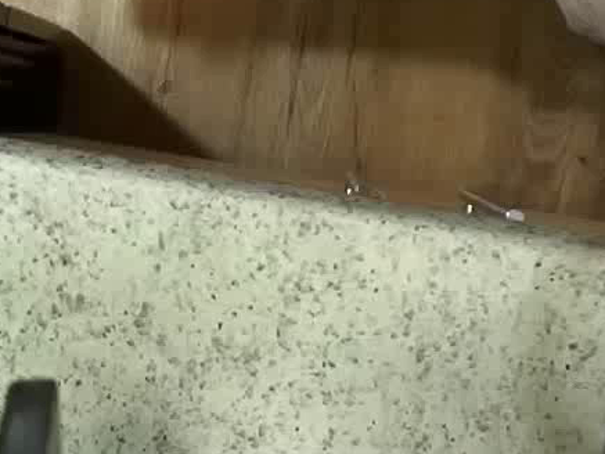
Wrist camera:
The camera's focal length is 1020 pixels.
How far is point column 457, row 296 from point column 105, row 18?
A) 193cm
B) 95cm
B) 95cm

How far is point column 597, row 61 from point column 314, row 140?
A) 67cm
B) 35cm
B) 35cm

How far is point column 566, row 209 from point column 447, row 323?
A) 138cm
B) 90cm
B) 90cm

ok so point column 566, row 209 and point column 457, row 296, which one is further away from the camera in this shot
A) point column 457, row 296
B) point column 566, row 209
B) point column 566, row 209

Which of these is closer to the viewer: point column 230, row 395 or point column 597, row 61?
A) point column 597, row 61
B) point column 230, row 395
B) point column 230, row 395

Out of point column 314, row 140 and point column 447, row 323, which one is the farther away?
A) point column 314, row 140
B) point column 447, row 323
A) point column 314, row 140

Let me know the depth of point column 105, row 18.
A) 296cm
B) 132cm
C) 88cm
D) 198cm
B) 132cm

